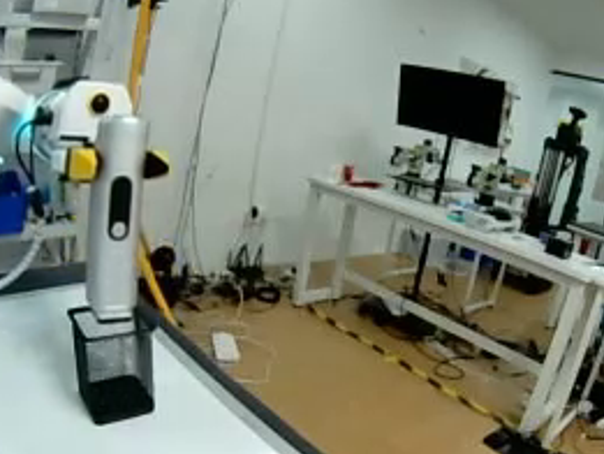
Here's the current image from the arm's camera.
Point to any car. I don't see any car in this image.
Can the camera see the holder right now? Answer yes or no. Yes.
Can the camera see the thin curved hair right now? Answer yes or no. No.
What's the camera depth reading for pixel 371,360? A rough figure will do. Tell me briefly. The depth is 8ft.
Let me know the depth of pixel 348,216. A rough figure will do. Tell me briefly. 10ft.
